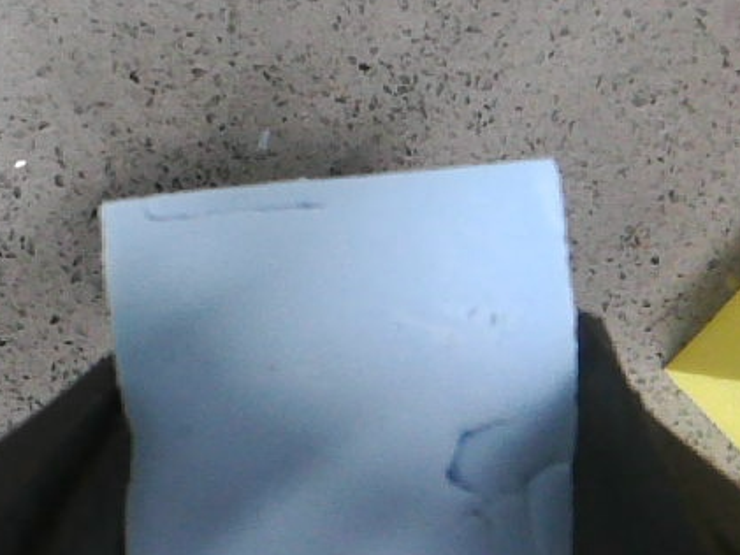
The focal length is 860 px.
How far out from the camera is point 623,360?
237mm

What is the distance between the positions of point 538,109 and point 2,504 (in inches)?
7.49

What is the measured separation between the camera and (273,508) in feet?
0.35

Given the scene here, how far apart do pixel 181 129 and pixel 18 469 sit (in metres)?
0.15

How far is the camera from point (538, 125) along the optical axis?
9.36 inches

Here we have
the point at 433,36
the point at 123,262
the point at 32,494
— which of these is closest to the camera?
the point at 32,494

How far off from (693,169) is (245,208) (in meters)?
0.17

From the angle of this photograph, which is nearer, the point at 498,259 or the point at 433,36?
the point at 498,259

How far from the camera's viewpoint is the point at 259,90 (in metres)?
0.23

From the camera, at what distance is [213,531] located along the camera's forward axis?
0.11 meters

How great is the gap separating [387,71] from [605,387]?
14.7 centimetres

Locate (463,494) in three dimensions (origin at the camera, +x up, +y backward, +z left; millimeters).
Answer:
(-27, -110, -12)

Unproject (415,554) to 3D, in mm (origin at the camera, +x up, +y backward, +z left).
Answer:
(-35, -110, -6)

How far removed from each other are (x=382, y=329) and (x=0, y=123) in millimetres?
154

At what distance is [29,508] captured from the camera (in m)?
0.08

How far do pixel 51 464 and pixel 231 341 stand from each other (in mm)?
27

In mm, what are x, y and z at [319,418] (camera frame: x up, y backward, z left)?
(-18, -108, 6)

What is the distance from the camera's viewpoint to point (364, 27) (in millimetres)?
233

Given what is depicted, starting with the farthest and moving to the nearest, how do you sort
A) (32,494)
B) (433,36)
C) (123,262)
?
(433,36) > (123,262) > (32,494)

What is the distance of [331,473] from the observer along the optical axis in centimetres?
10.8

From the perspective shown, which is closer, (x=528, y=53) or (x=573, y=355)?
(x=573, y=355)

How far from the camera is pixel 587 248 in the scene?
9.35 inches

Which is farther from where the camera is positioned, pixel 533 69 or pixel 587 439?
pixel 533 69
